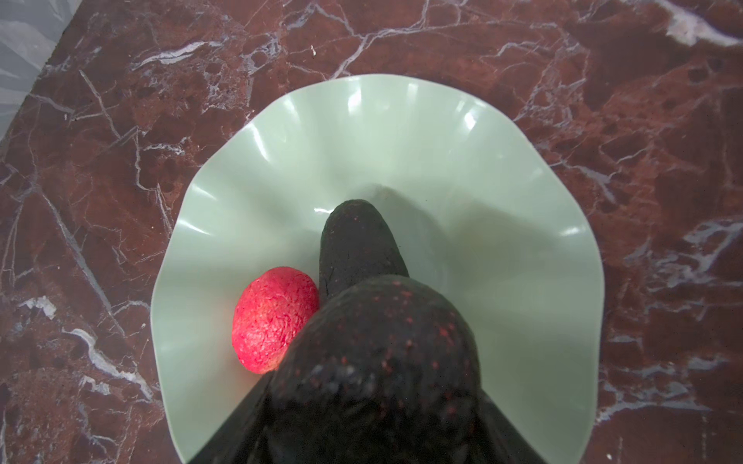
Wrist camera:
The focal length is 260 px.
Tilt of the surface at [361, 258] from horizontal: 20°
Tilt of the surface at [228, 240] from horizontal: 46°
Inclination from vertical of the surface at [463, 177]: 34°
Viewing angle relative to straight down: 17°
